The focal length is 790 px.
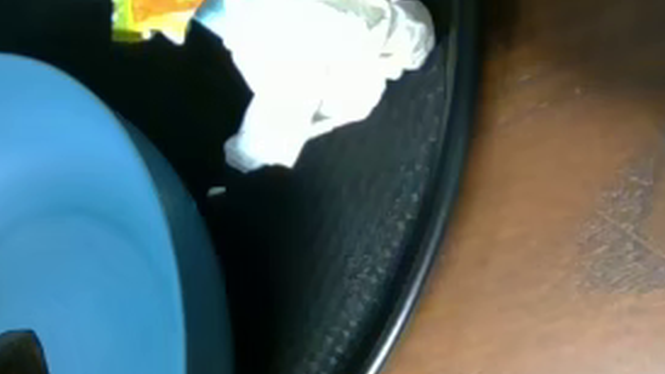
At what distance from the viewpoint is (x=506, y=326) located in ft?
0.721

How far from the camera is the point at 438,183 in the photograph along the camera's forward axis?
0.211 m

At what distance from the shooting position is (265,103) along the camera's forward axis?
0.233 meters

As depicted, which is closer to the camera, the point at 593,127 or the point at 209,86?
the point at 593,127

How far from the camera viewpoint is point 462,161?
0.209 meters

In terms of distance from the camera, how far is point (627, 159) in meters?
0.203

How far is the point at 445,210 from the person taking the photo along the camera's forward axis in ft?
0.687

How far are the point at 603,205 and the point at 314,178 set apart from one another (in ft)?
0.286

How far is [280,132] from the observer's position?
23.4cm

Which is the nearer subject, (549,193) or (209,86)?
(549,193)

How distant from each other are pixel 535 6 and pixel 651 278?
8.1cm

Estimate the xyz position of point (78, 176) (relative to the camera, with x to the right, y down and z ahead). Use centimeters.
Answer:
(-8.6, -0.5, 28.8)

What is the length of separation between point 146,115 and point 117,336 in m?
0.074

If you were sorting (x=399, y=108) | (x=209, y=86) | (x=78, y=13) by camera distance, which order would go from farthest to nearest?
(x=78, y=13), (x=209, y=86), (x=399, y=108)

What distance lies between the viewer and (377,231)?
0.762 feet

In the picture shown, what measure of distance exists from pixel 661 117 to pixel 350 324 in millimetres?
105

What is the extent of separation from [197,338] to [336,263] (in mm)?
47

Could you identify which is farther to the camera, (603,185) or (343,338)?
(343,338)

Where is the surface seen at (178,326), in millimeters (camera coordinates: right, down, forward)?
(-37, 34, 206)

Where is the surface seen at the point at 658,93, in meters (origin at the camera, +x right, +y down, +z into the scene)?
(0.087, -0.024, 0.198)

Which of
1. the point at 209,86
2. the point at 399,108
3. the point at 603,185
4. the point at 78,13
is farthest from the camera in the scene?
the point at 78,13

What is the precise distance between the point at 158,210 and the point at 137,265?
66 millimetres

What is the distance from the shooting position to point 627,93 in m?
0.203
